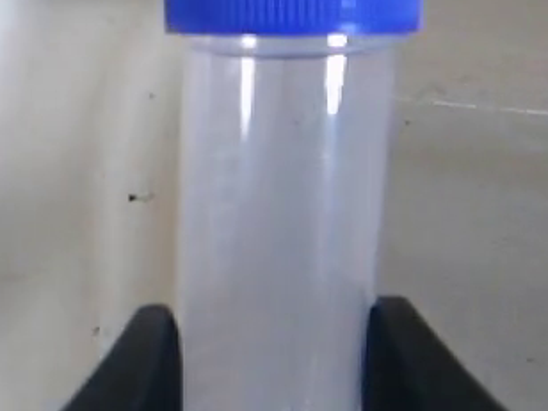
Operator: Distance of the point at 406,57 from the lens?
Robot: 24.2 centimeters
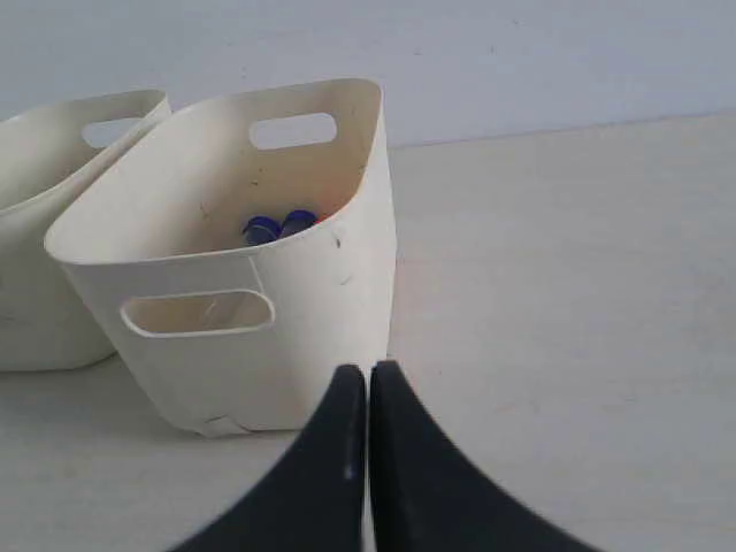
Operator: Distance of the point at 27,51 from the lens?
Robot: 68.7 centimeters
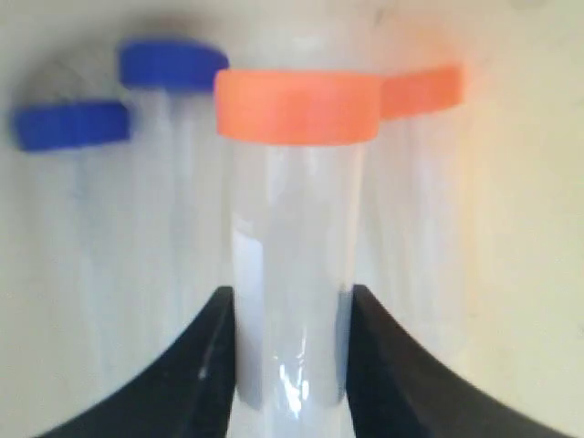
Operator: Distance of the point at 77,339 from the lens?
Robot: 17.6 centimeters
